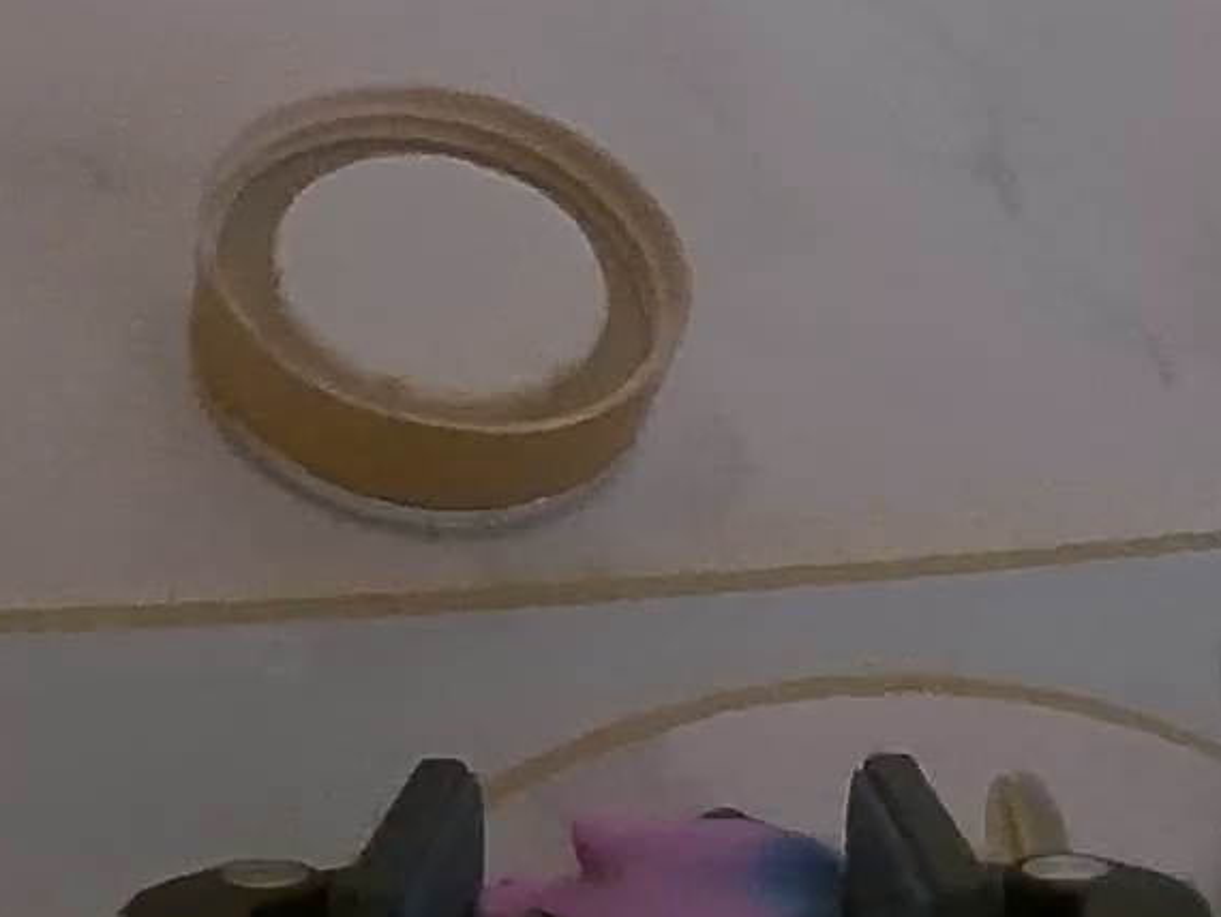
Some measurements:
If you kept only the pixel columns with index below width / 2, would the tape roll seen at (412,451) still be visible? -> Yes.
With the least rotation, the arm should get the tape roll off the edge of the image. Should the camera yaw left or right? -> Right.
